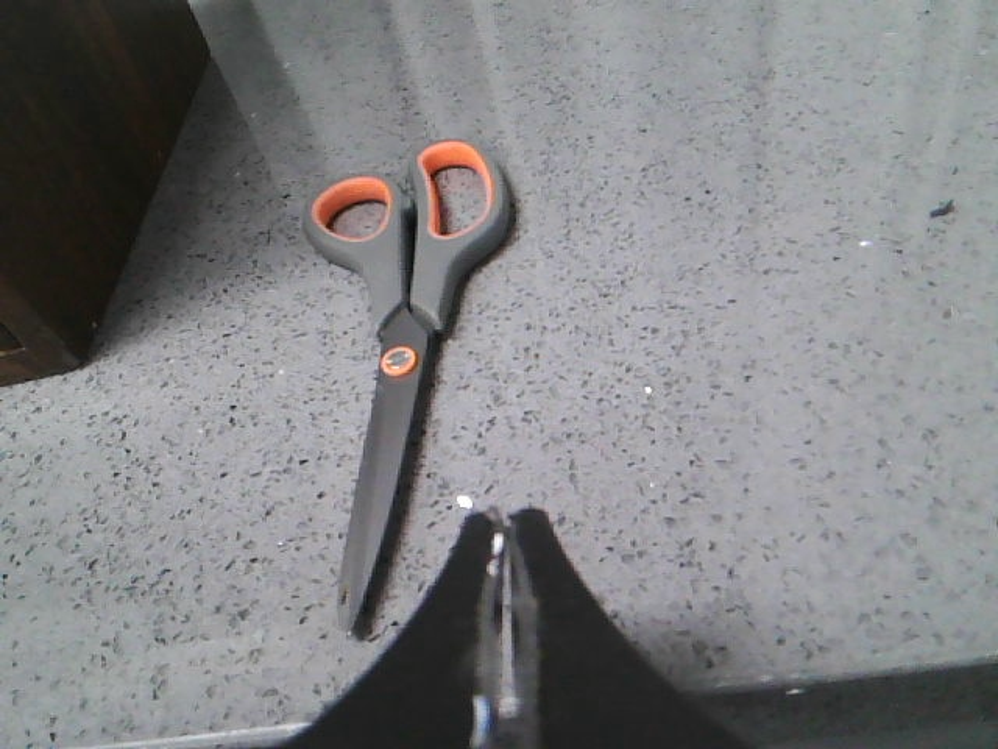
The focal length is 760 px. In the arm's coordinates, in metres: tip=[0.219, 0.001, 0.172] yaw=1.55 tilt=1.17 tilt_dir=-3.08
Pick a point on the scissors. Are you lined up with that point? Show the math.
Scissors: at (410, 264)
Spot straight below the gripper: (575, 721)
Offset right in the image ≈ -0.042 m
Offset up in the image ≈ 0.154 m
Image right, in the arm's axes = (cos(yaw), sin(yaw)) = (cos(1.55), sin(1.55)) = (0.021, 1.000)
Image up, in the arm's axes = (-sin(yaw), cos(yaw)) = (-1.000, 0.021)
Move = offset right × image right + offset up × image up = -0.042 × (0.021, 1.000) + 0.154 × (-1.000, 0.021) = (-0.155, -0.039) m
Goal = tip + move = (0.219, 0.001) + (-0.155, -0.039) = (0.064, -0.038) m
Distance to move = √((-0.155)² + (-0.039)²) = 0.160 m
Lined up (within 0.02 m)? 0.160 ≥ 0.02, so no
